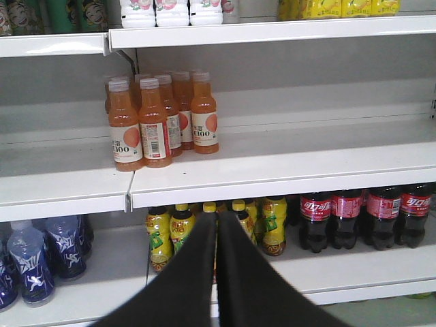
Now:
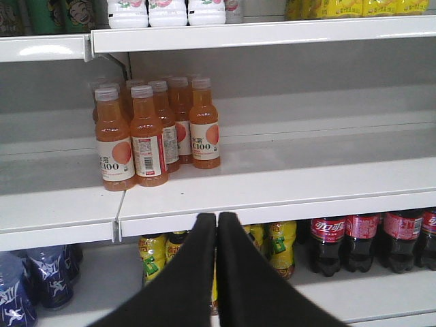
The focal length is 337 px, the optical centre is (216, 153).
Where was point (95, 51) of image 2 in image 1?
[112, 47]
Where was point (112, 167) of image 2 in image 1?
[123, 150]
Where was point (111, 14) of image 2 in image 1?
[124, 16]
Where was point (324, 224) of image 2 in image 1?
[312, 204]
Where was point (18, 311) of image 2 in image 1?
[38, 278]
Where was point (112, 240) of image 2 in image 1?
[124, 210]
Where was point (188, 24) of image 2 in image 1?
[190, 24]
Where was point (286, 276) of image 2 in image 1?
[278, 251]
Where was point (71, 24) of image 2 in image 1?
[87, 24]
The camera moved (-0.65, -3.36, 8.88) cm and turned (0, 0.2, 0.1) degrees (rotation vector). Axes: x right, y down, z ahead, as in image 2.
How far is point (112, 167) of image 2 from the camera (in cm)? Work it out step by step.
In image 1: (123, 150)
Lens distortion: small
Corrected for the turn = (123, 150) rotated by (0, -0.2, -0.1) degrees = (122, 150)
Parallax in y = 150 - 167 = -17 px
Pixels from centre = 150 - 153 = -3 px
Depth = (focal length * move down - pixels from centre * move ahead) / parallax = (337 * (-3.36) - (-3) * 8.88) / (-17) = (-1132.32 - (-26.64)) / (-17) = -1105.68 / (-17) = 65.0 cm
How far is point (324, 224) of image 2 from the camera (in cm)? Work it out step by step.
In image 1: (312, 204)
Lens distortion: small
Corrected for the turn = (312, 204) rotated by (0, -0.2, -0.1) degrees = (311, 204)
Parallax in y = 204 - 224 = -20 px
Pixels from centre = 204 - 153 = 51 px
Depth = (focal length * move down - pixels from centre * move ahead) / parallax = (337 * (-3.36) - 51 * 8.88) / (-20) = (-1132.32 - 452.88) / (-20) = -1585.2 / (-20) = 79.3 cm
